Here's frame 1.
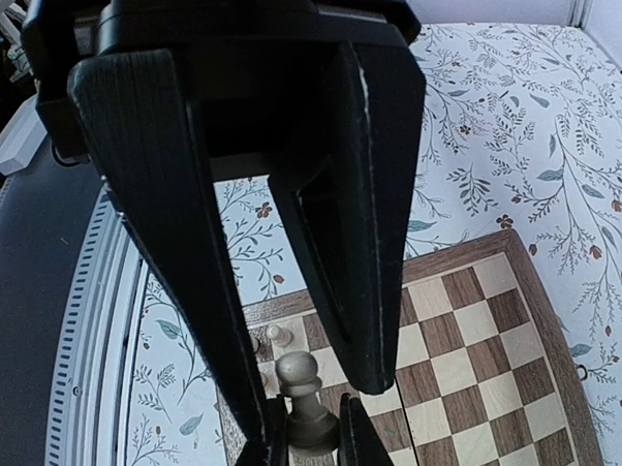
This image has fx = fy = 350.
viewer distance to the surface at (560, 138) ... 0.342 metres
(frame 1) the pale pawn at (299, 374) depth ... 0.081 metres
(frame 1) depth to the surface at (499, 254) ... 0.271 metres
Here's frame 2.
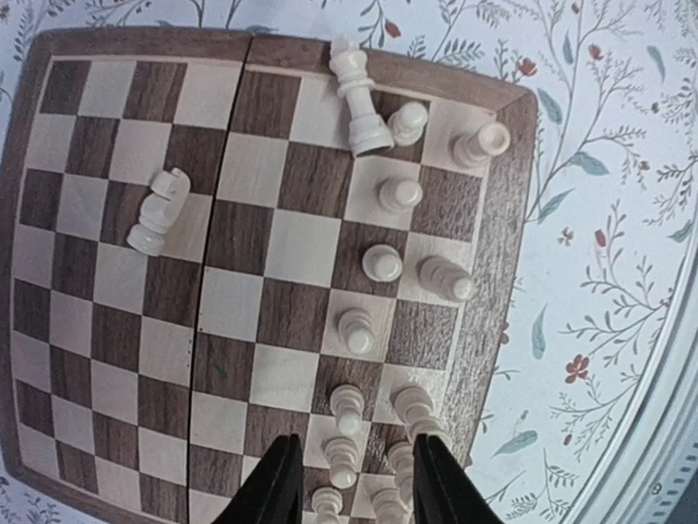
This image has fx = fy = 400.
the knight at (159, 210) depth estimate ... 0.157 metres
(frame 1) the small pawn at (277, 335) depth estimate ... 0.271 metres
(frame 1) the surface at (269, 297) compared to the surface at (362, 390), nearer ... the surface at (362, 390)
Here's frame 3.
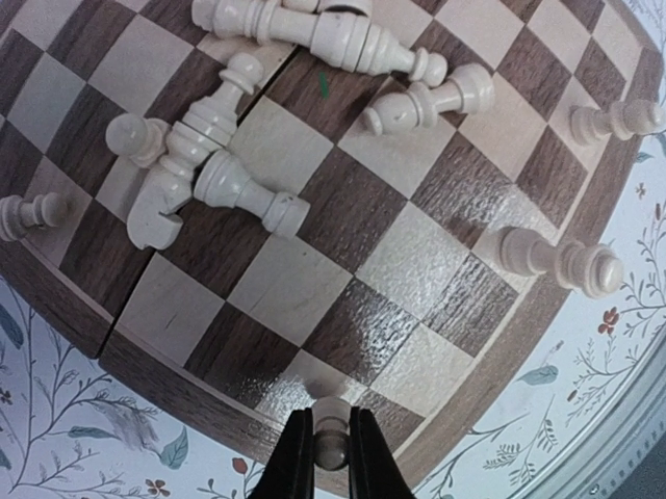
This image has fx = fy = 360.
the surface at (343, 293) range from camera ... 0.115 metres
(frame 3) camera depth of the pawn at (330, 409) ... 0.090 metres
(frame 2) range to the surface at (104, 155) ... 0.169 metres
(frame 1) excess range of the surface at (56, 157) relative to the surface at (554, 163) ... 0.209 metres
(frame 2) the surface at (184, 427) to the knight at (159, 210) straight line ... 0.107 metres
